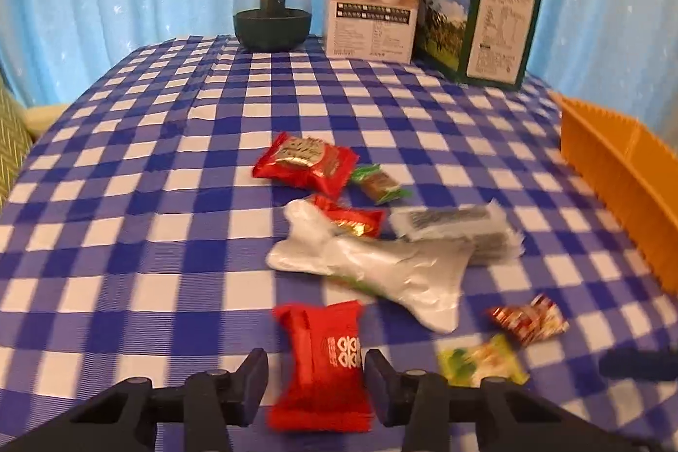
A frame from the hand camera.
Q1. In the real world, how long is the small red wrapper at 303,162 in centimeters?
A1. ~6.5 cm.

